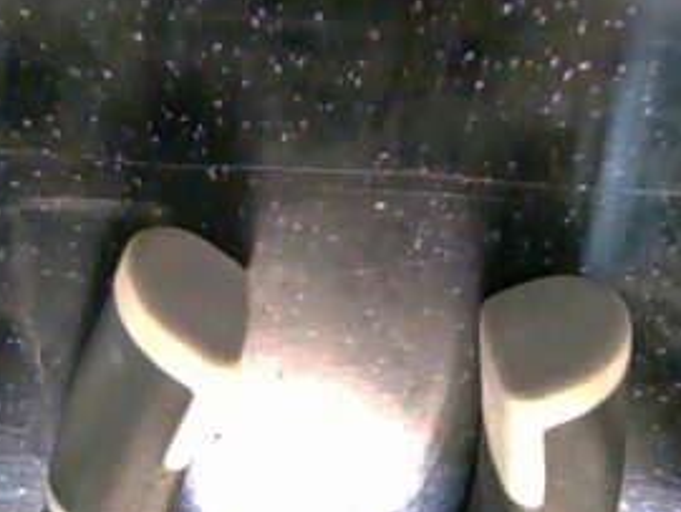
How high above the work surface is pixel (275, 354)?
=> Approx. 0.0 cm
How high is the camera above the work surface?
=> Approx. 6.7 cm
